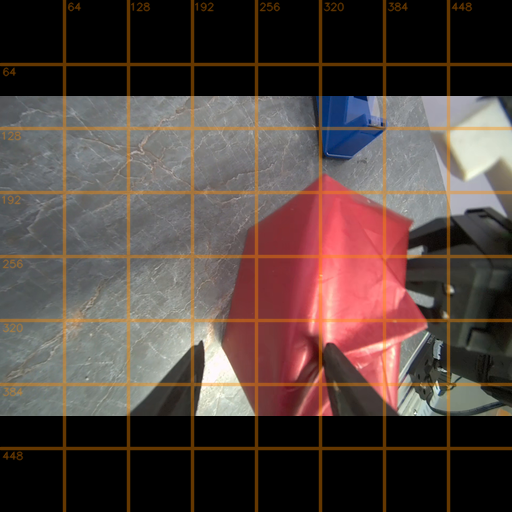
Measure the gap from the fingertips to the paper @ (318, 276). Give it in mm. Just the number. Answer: 51
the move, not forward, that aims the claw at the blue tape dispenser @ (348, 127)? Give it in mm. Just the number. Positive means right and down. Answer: [117, -119]
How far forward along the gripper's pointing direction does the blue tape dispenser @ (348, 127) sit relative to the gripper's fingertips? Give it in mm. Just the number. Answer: 208
